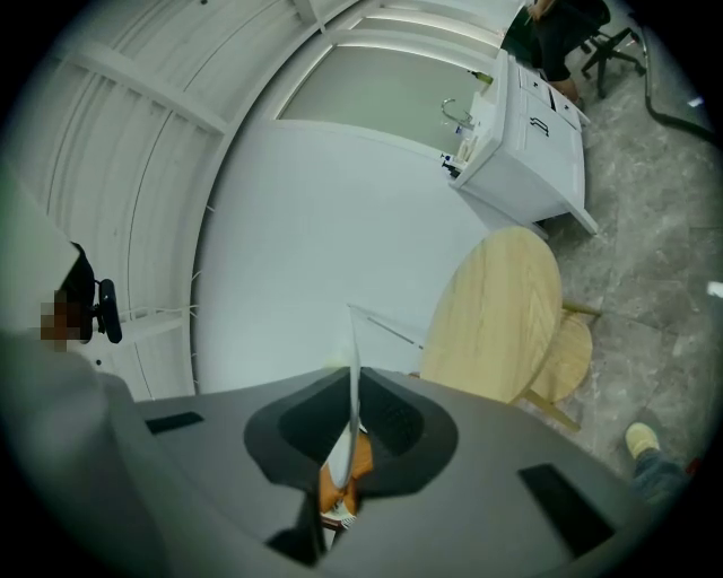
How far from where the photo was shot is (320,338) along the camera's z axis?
1.229 m

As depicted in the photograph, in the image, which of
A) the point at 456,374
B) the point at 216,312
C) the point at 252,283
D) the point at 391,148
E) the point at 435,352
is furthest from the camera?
the point at 216,312

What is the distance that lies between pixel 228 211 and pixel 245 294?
0.766 meters

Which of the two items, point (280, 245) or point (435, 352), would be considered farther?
point (280, 245)

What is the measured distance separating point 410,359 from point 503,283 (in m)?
0.954

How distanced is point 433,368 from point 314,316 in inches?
35.66

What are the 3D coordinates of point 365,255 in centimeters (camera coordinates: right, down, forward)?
(2.9, -19.7, 109.9)

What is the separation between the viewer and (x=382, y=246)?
1.075 meters

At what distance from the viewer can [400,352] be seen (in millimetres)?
1144

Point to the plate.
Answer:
(353,362)

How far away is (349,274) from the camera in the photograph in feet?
3.714

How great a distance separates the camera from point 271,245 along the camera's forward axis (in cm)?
119.9

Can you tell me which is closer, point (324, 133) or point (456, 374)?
point (456, 374)

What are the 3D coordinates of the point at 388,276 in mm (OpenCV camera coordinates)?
(175, -64, 1093)

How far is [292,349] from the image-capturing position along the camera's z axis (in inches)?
50.66

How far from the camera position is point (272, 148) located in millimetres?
1100

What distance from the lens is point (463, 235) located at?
0.980m

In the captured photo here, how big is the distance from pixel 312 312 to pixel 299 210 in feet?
2.438
